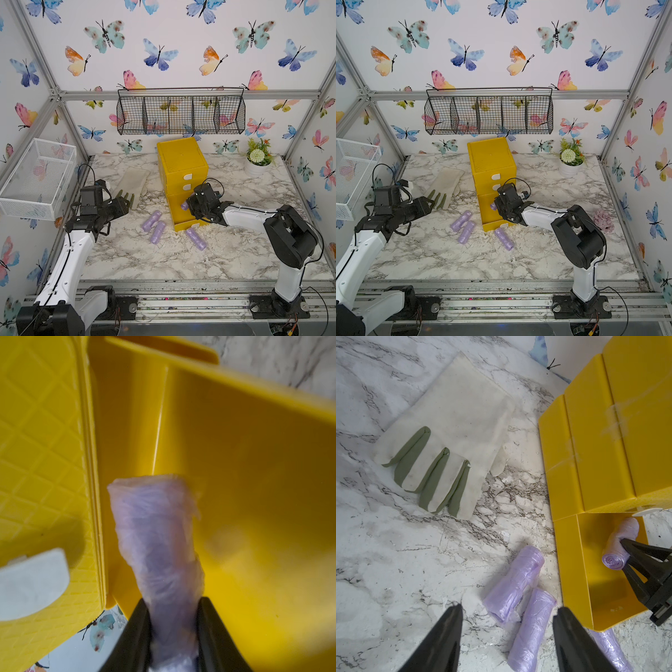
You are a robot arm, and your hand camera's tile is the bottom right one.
How far forward is the pulled-out bottom drawer at x=610, y=598, measured from the fingertips along where the gripper points?
0.187 meters
How far should you strafe to line up with the pulled-out bottom drawer at x=610, y=598?
right: 0.201 meters
